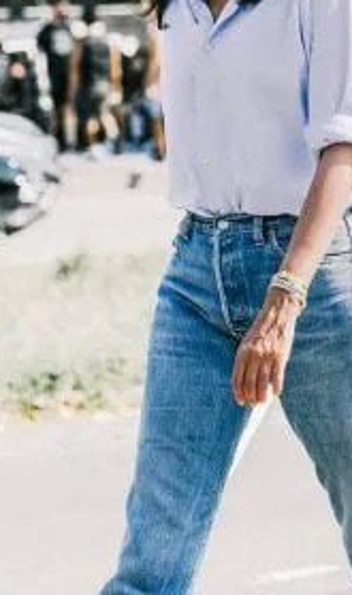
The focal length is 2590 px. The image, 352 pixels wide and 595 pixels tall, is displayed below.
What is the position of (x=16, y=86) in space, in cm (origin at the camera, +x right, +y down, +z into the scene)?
(-185, -244, 2997)

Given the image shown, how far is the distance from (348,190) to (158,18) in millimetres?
469

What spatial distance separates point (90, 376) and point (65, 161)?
17.4m

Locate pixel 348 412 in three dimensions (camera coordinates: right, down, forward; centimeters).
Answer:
(26, 18, 394)

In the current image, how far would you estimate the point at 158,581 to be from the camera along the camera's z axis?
392cm

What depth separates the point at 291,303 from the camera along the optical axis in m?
3.82

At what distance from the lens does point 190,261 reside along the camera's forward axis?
399 centimetres

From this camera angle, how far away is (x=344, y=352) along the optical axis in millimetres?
3944

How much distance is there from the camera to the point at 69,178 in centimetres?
2511

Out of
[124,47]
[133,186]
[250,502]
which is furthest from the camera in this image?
[124,47]

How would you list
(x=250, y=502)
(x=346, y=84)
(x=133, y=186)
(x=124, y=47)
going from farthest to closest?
1. (x=124, y=47)
2. (x=133, y=186)
3. (x=250, y=502)
4. (x=346, y=84)

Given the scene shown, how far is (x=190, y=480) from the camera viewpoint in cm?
394

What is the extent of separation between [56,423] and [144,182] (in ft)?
49.0

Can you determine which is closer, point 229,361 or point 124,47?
point 229,361

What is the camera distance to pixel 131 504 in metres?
3.97

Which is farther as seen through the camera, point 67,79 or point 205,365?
point 67,79

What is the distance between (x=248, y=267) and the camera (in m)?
3.92

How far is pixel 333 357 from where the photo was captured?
394cm

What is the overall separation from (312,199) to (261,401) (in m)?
0.31

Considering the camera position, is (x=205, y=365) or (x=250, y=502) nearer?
(x=205, y=365)

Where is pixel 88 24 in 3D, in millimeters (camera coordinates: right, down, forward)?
(-1012, -3161, 30054)

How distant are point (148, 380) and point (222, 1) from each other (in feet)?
1.95

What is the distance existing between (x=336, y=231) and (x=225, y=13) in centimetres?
37
